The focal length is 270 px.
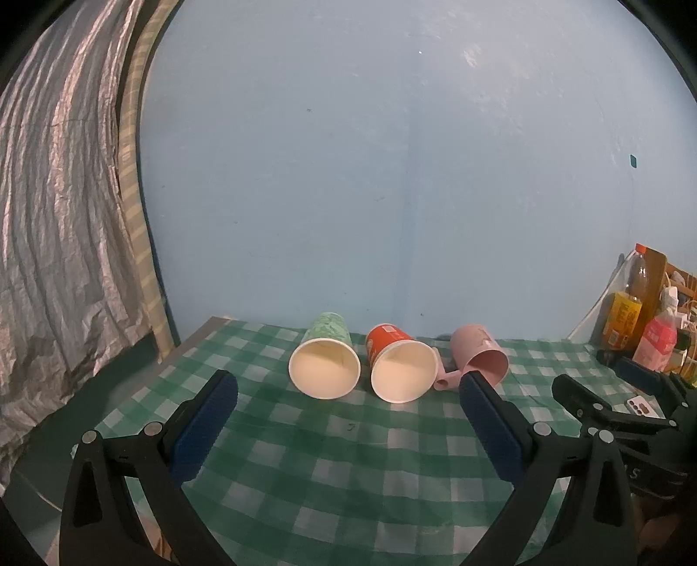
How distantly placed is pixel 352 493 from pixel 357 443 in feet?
0.206

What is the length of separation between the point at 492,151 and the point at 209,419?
1.594 ft

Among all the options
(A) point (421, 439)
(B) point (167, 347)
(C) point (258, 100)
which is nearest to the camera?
(A) point (421, 439)

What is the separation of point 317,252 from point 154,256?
377 mm

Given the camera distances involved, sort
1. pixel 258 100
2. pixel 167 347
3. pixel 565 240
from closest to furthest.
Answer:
1. pixel 258 100
2. pixel 565 240
3. pixel 167 347

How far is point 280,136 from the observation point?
379 mm

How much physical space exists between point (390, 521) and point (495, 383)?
252 mm

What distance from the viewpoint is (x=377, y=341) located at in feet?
1.136

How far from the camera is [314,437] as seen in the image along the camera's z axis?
0.259 m

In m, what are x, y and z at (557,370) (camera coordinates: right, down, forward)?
(0.392, 0.143, 0.368)

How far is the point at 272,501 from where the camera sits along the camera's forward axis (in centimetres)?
17.9

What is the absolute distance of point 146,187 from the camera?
0.423 metres

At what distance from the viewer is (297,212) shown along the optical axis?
42.3 cm

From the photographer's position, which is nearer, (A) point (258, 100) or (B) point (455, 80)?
(B) point (455, 80)

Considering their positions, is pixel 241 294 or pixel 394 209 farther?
pixel 241 294

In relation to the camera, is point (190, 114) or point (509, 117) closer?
point (509, 117)

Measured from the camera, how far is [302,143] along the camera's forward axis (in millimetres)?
382

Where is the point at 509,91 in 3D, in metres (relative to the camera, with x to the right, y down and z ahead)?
(0.285, -0.352, 0.299)

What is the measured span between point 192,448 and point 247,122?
1.566 feet

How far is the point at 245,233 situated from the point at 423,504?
1.540ft

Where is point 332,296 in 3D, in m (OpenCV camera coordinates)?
(-0.025, 0.006, 0.469)

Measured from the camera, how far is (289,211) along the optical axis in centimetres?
42.4

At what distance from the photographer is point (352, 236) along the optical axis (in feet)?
1.409
